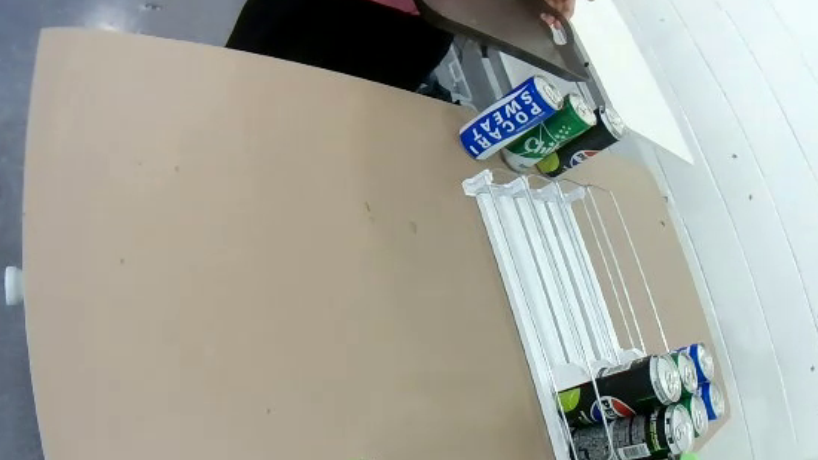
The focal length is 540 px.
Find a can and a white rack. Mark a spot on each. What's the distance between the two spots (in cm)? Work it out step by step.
Can: at (536, 98), depth ≈ 58.9 cm
White rack: at (549, 230), depth ≈ 72.6 cm
Gap across the image ≈ 14.2 cm
Depth gap = 72.6 - 58.9 = 13.7 cm
Total distance = √(gap across the image² + depth gap²) = √(14.2² + 13.7²) = 19.7 cm
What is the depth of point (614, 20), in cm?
153.4
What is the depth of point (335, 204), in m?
0.494
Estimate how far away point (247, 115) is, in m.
0.454
